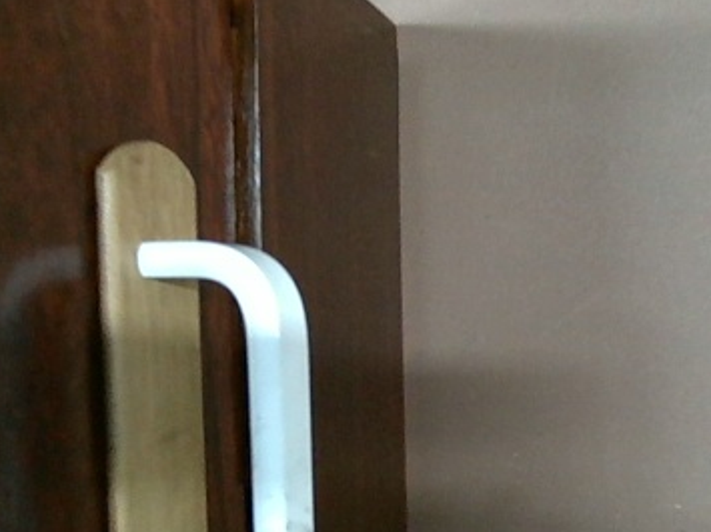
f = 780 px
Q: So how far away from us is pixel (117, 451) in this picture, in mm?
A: 160 millimeters.
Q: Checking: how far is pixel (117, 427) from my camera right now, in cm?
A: 16.0 centimeters.
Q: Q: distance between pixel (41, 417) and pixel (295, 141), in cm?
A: 11.1 centimeters.
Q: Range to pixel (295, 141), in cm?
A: 22.8 centimeters.
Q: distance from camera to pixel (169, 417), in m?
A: 0.174 meters.
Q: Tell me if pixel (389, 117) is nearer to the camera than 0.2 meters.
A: No.
